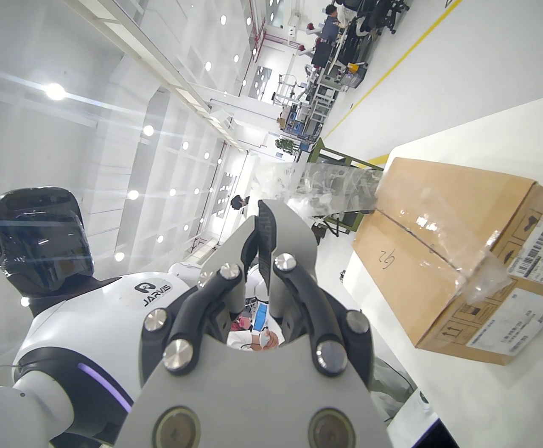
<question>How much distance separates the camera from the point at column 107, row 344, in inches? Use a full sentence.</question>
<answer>The point at column 107, row 344 is at a depth of 10.9 inches.</answer>
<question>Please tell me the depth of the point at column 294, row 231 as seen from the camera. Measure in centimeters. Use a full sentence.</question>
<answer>The range from the camera to the point at column 294, row 231 is 10.2 centimeters.</answer>
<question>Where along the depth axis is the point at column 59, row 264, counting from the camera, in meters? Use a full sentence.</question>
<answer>From where the picture was taken, the point at column 59, row 264 is about 0.379 meters away.</answer>
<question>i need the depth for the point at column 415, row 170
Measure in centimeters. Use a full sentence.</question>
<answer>In camera coordinates, the point at column 415, row 170 has a depth of 35.3 centimeters.</answer>
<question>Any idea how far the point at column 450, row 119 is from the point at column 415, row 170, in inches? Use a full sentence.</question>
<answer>The point at column 450, row 119 and the point at column 415, row 170 sit about 60.9 inches from each other.</answer>
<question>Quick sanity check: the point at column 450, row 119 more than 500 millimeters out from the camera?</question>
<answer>Yes</answer>
